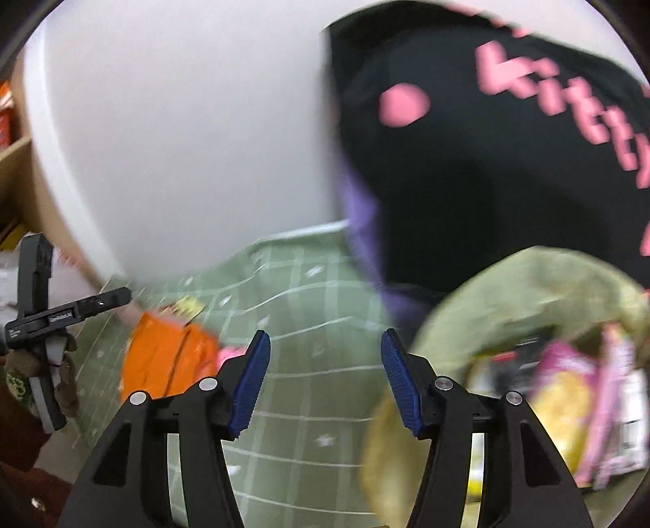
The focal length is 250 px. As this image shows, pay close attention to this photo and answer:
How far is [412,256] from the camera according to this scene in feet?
0.70

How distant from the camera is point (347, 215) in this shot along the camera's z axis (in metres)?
0.26

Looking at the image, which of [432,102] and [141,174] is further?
[141,174]

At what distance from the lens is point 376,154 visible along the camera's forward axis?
0.630 feet

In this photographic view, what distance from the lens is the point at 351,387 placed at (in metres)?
0.21

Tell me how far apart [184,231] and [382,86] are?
0.36m

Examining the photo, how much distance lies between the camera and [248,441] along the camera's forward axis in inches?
8.47

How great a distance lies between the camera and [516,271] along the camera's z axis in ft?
0.47

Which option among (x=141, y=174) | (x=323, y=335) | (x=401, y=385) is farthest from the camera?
(x=141, y=174)

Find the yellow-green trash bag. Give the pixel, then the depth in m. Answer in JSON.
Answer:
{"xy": [524, 284], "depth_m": 0.138}

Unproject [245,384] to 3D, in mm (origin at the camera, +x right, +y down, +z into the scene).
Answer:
(-27, 38, 78)

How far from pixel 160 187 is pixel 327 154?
0.26m

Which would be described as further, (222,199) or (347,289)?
(222,199)

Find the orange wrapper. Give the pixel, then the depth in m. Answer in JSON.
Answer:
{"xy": [163, 362], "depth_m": 0.254}

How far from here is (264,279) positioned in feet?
1.06

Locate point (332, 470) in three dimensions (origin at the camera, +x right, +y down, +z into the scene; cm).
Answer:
(0.8, 18.4, 18.0)

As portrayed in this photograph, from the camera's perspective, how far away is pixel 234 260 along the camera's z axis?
14.66 inches

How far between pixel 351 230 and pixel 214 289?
10.98 inches

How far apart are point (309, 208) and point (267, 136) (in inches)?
4.45
